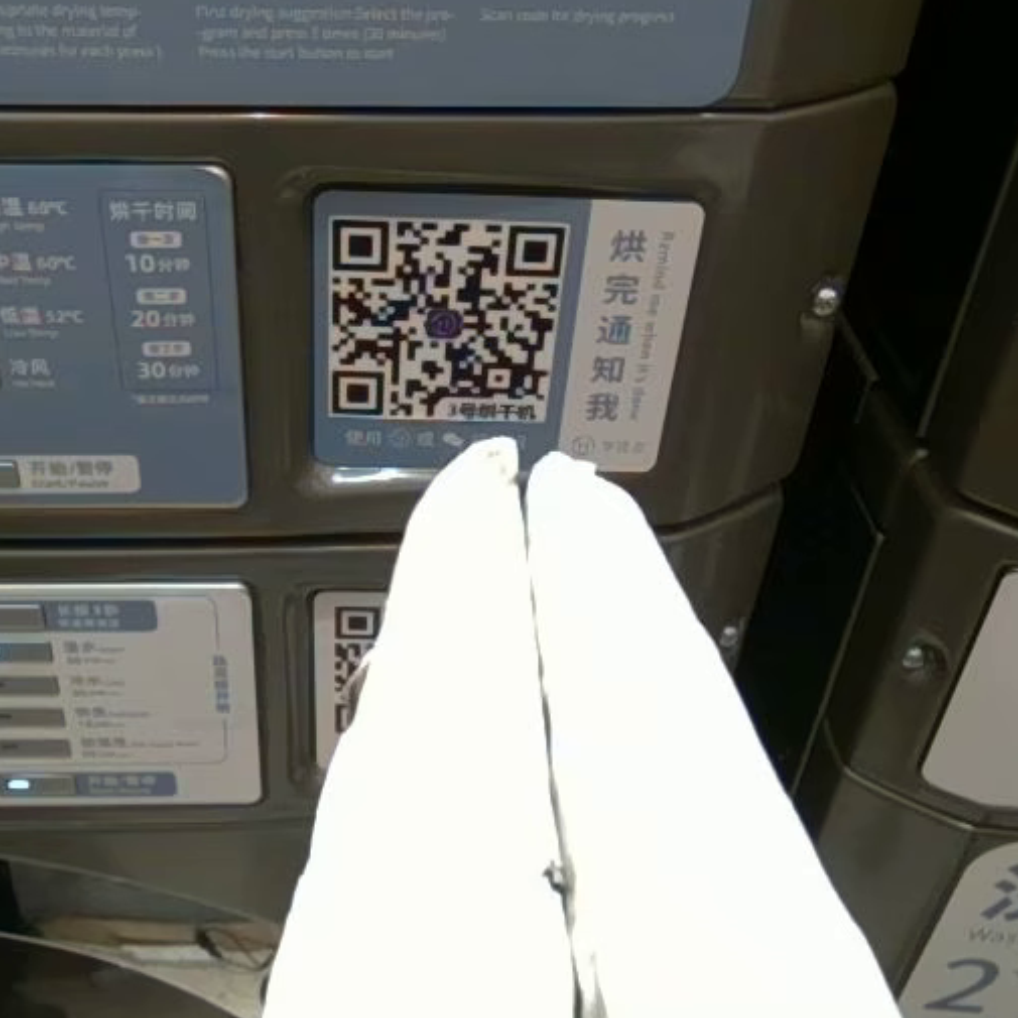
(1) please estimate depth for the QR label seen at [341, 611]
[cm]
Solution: 42.2 centimeters or so.
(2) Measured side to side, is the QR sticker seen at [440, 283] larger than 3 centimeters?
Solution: yes
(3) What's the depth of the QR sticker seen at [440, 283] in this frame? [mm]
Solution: Looks like 344 millimeters.
